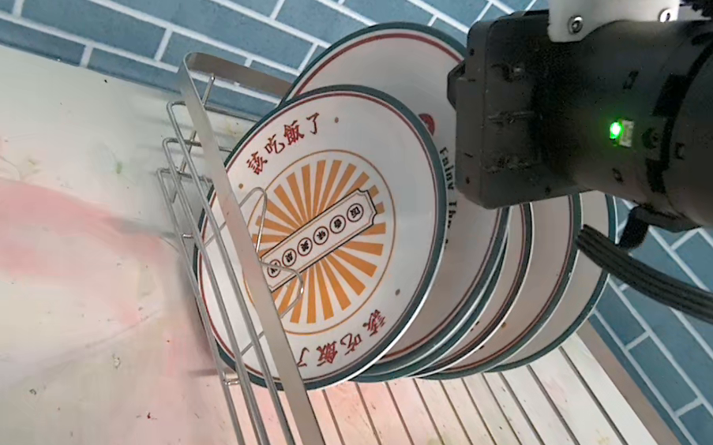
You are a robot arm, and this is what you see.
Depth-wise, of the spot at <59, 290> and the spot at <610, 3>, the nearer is the spot at <610, 3>.
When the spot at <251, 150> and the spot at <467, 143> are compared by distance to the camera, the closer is the spot at <467, 143>.
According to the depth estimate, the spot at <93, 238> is 0.349 m from the camera.
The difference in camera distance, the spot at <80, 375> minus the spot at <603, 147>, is 0.127 m.
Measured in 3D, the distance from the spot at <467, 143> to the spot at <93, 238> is 0.271 m.
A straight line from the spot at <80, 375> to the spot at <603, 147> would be 0.275 m long.
